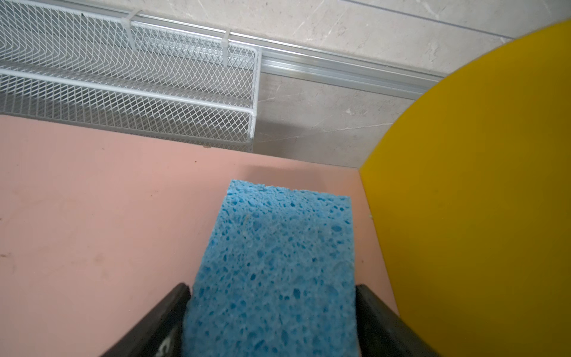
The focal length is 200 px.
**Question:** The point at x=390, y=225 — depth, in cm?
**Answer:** 13.0 cm.

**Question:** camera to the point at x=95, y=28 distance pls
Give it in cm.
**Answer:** 23.0 cm.

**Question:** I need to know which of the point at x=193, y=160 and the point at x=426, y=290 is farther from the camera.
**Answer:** The point at x=193, y=160.

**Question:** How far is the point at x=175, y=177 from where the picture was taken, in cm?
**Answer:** 13.9 cm.

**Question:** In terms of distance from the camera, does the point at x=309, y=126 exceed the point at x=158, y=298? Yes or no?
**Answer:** Yes.

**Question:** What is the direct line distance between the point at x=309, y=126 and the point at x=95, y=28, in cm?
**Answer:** 30.7 cm.

